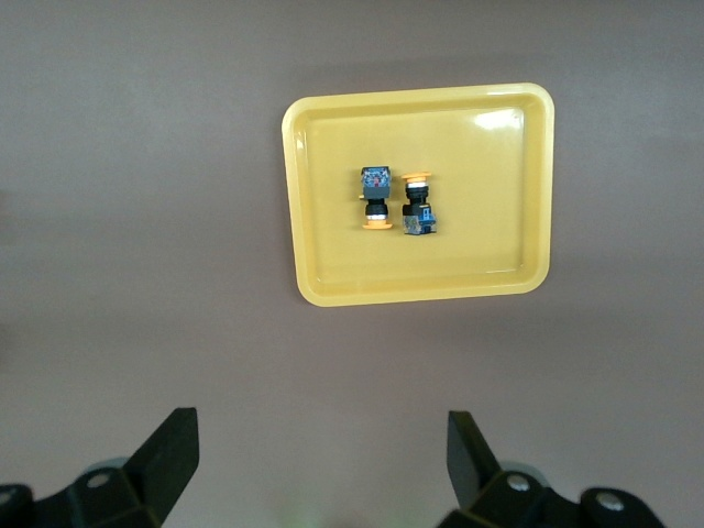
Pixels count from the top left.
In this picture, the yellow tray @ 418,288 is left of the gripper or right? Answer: Right.
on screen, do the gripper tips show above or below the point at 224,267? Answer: Below.
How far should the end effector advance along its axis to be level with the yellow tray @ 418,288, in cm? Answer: 40.7 cm.
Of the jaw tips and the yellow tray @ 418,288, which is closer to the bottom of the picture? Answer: The jaw tips.
